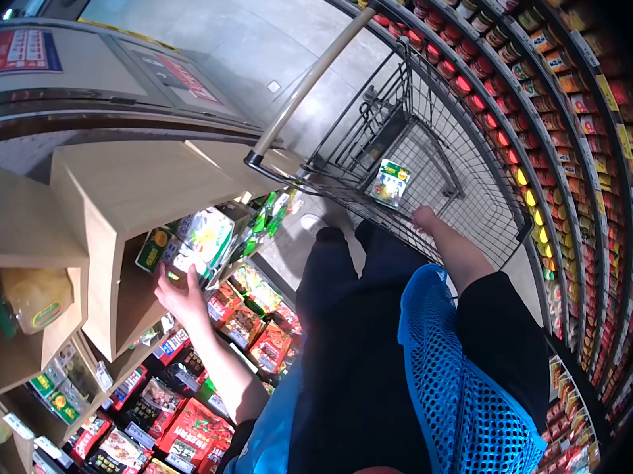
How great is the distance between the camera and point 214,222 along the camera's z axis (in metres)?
0.41

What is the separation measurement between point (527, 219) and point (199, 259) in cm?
94.3

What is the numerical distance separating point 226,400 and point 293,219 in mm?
1138

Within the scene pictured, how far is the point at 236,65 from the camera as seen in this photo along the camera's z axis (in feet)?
3.80

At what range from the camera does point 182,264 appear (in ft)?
1.41

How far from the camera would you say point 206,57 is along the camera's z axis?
3.971 ft

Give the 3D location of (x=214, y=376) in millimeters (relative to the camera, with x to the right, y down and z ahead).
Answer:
(-182, 257, 363)

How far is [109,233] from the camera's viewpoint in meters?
0.16

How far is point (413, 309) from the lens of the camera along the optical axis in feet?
1.07

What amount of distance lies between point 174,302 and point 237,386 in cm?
19.0

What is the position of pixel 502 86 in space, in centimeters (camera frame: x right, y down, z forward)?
(70.8, -55.7, 56.4)

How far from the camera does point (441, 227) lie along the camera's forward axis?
541 mm

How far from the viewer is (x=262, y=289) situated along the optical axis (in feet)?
4.61

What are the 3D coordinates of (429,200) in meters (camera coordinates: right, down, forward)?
(0.434, -0.141, 0.855)

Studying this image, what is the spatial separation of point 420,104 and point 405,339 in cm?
122.4

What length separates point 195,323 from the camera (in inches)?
14.35

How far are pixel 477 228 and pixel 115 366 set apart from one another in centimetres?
129.3
